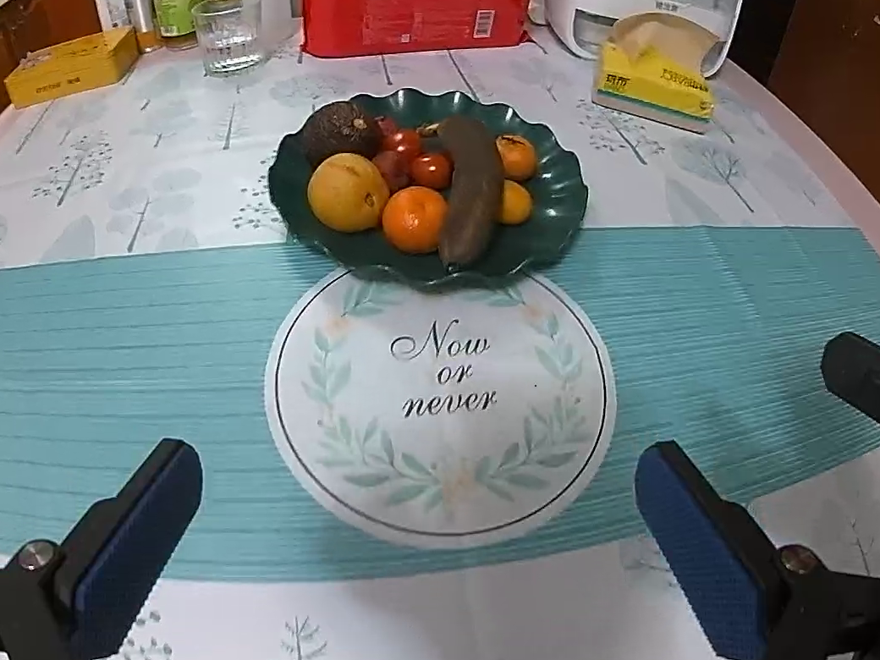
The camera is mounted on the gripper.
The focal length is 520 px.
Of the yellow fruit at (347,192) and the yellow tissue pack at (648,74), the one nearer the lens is the yellow fruit.
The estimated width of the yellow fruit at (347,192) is 5 cm.
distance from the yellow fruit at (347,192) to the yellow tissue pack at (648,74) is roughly 37 cm
